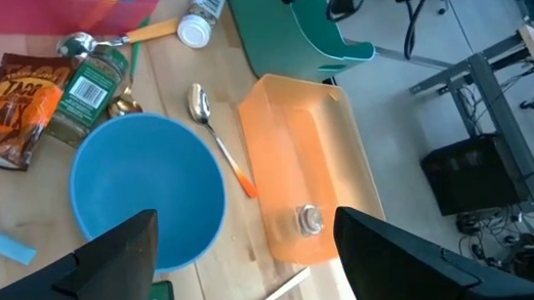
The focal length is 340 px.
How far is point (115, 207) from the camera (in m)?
0.341
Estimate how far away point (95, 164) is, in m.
0.314
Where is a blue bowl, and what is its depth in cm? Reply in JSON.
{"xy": [146, 167], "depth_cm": 36.1}
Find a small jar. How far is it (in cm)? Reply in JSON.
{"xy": [198, 23], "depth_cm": 44.4}
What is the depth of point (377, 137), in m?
2.402
